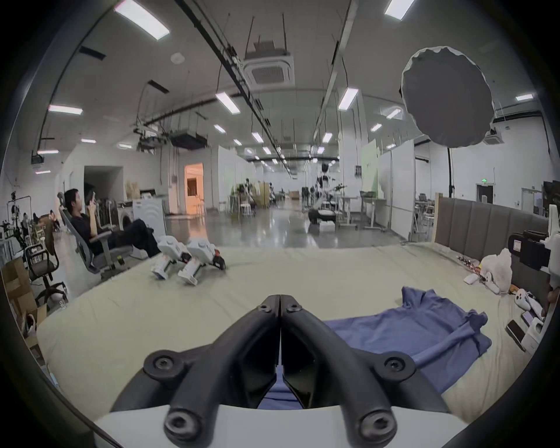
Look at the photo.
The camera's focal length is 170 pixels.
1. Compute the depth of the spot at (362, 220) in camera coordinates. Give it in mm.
4269 millimeters
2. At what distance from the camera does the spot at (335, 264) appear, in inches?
30.5 inches
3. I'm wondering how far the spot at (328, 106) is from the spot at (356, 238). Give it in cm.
560.6 centimeters
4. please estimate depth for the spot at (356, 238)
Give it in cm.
288.6 centimeters
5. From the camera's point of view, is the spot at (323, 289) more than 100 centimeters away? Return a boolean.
false
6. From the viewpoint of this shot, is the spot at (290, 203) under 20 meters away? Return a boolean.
true
